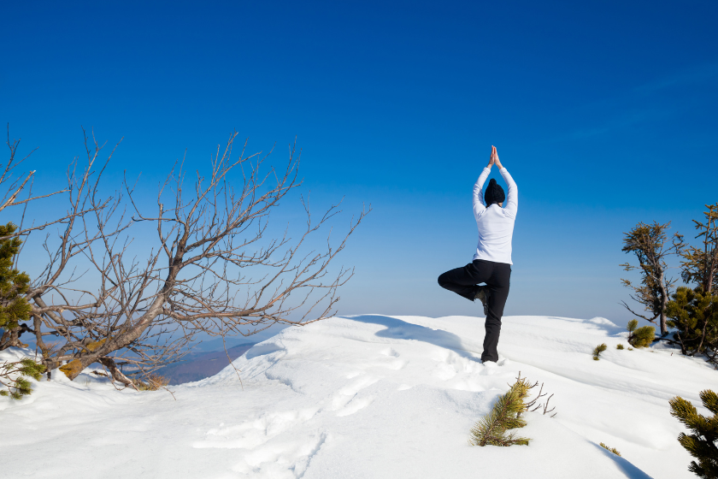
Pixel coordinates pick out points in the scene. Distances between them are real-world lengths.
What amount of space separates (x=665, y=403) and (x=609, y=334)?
273 cm

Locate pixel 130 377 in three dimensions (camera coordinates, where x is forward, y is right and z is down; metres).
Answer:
(4.89, -2.90, 1.75)

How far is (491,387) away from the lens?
3852 millimetres

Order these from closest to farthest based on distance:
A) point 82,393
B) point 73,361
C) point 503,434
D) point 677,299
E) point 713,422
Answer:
point 713,422
point 503,434
point 82,393
point 73,361
point 677,299

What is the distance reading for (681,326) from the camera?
245 inches

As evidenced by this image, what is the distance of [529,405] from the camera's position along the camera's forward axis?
3.06 m

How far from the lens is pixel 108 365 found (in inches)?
189

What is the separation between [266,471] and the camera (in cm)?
246

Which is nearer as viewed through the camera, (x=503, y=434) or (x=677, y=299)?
(x=503, y=434)

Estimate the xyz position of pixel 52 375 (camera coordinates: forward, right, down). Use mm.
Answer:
(4332, -3437, 1529)

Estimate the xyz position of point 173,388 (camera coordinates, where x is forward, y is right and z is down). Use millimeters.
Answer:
(4773, -2287, 1844)

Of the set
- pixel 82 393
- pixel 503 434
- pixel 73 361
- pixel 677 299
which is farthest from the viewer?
pixel 677 299

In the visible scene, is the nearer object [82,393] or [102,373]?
[82,393]

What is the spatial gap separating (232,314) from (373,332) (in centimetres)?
216

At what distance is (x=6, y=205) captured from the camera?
3.01 meters

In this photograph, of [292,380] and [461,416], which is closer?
[461,416]

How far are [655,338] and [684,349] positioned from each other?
421 millimetres

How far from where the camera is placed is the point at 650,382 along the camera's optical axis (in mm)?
4543

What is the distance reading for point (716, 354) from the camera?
19.2ft

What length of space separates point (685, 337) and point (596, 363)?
2200 mm

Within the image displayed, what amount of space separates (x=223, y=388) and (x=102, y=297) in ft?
5.75

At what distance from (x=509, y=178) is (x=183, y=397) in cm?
453

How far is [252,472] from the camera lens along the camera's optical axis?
246 cm
